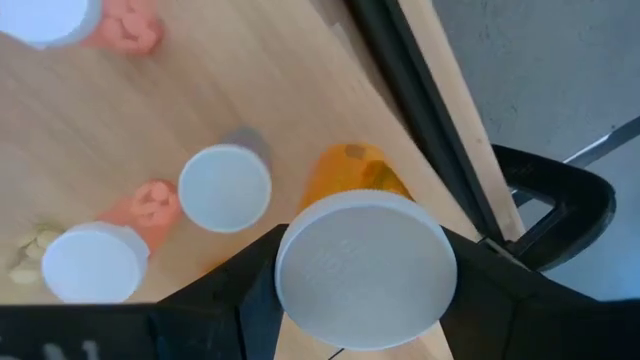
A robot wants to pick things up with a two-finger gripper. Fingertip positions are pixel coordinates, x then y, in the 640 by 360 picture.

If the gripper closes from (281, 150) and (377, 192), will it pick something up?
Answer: No

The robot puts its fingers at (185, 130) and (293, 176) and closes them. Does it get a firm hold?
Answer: Yes

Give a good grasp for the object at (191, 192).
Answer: [[172, 139], [294, 191]]

